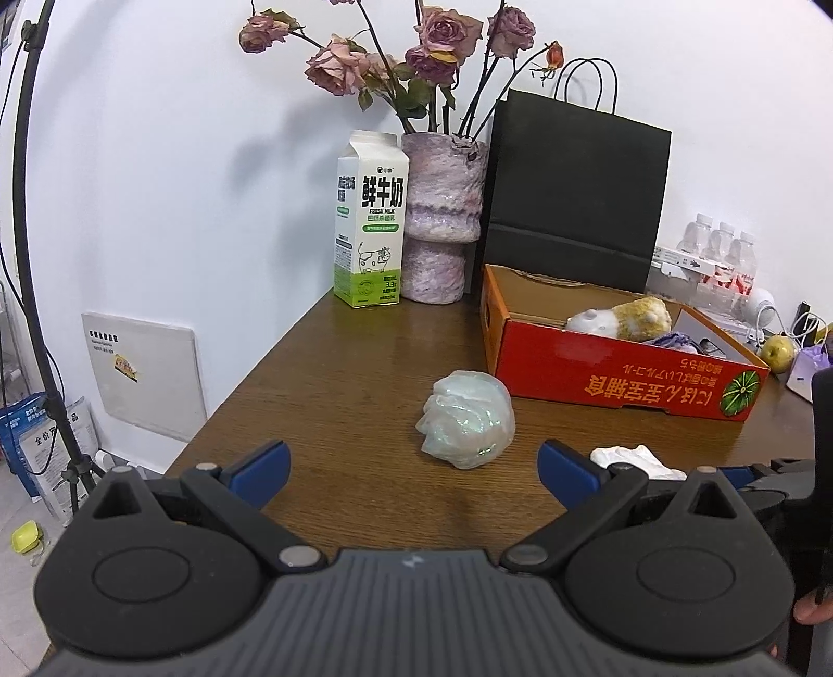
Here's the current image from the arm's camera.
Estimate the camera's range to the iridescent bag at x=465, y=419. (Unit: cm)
It's about 21.8 cm away.
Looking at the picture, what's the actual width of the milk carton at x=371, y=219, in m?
Looks like 0.091 m.
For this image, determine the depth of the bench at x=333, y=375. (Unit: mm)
Looks like 341 mm.
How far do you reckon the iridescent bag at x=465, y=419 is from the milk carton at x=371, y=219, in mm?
Best guess: 324 mm.
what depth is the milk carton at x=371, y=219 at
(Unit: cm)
The milk carton at x=371, y=219 sits about 46.1 cm away.
